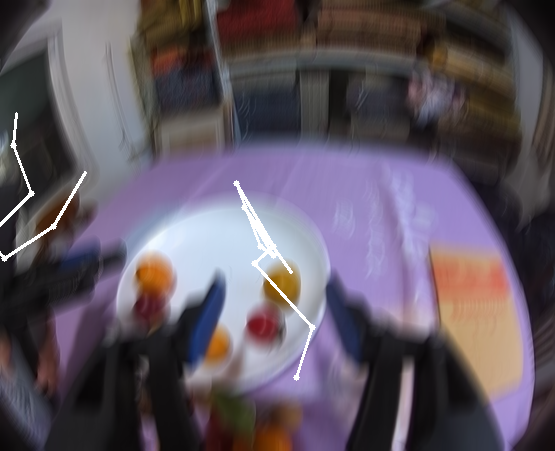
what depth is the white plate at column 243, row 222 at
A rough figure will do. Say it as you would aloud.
Thirty centimetres
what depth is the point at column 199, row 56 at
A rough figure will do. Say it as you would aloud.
One hundred twenty centimetres
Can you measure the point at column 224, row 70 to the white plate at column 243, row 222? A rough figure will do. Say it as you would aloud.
One hundred sixteen centimetres
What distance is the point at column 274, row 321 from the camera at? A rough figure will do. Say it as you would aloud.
Seventeen centimetres
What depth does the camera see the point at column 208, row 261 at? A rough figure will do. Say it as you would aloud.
Twenty-seven centimetres
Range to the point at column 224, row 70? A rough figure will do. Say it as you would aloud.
Ninety-seven centimetres
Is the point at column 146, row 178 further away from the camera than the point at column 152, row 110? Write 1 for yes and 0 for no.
0
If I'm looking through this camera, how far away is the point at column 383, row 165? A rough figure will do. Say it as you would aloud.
Forty-two centimetres
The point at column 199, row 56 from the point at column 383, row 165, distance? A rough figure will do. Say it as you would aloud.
One hundred sixty-seven centimetres
